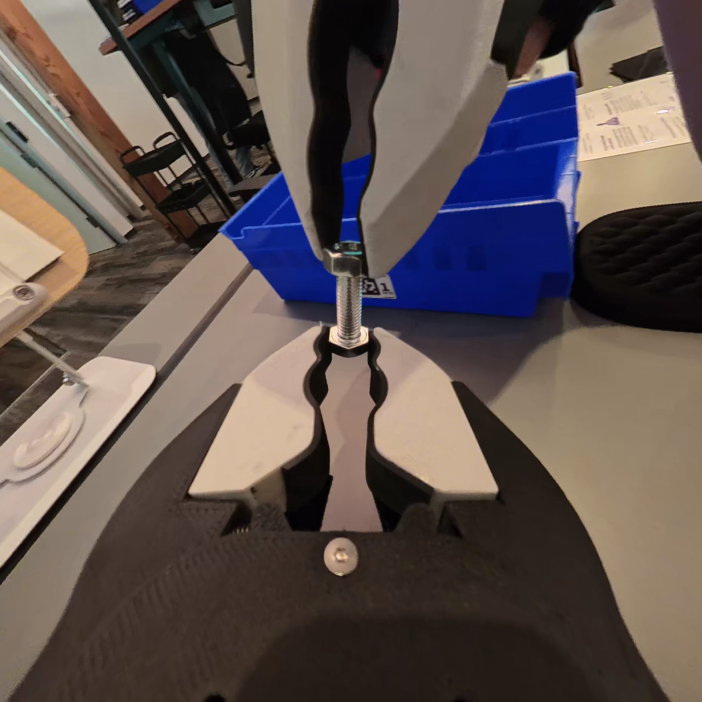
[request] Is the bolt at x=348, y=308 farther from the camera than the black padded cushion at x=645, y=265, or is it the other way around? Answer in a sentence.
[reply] For the bolt at x=348, y=308 versus the black padded cushion at x=645, y=265, the deeper object is the black padded cushion.
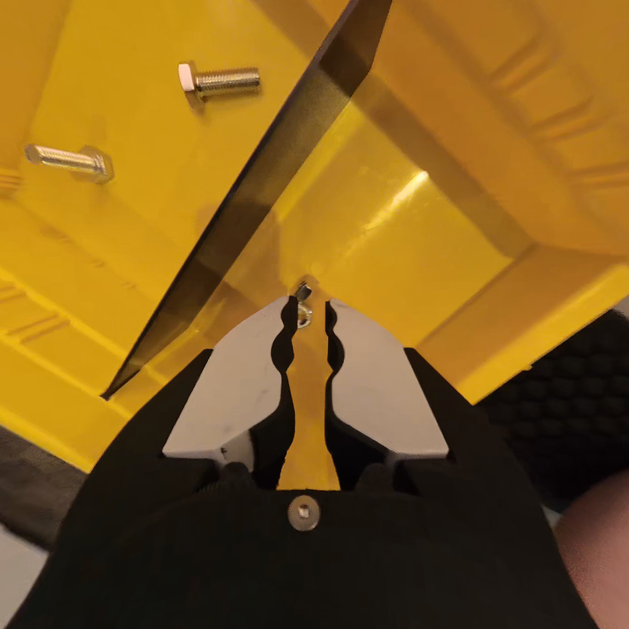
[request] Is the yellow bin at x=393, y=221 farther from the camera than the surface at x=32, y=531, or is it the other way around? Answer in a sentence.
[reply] For the yellow bin at x=393, y=221 versus the surface at x=32, y=531, the deeper object is the surface at x=32, y=531.
